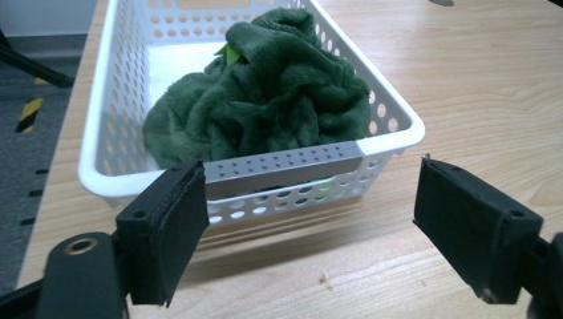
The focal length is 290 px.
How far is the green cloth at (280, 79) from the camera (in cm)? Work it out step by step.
Real size ≈ 13.3 cm
Endpoints: (161, 97), (351, 69)
Apparent size = √((351 − 161)² + (97 − 69)²) = 192 px
Distance = focal length × real size ÷ apparent size = 290 × 13.3 ÷ 192 = 20.1 cm
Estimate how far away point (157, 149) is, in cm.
20.9
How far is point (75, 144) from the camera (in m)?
0.225
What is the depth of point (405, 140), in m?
0.152
